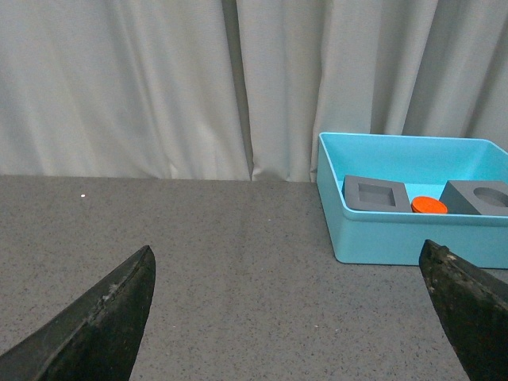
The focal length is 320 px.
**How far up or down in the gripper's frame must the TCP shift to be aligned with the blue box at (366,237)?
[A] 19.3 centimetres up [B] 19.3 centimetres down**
B

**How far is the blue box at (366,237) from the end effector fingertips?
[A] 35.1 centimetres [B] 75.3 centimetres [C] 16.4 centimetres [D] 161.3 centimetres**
A

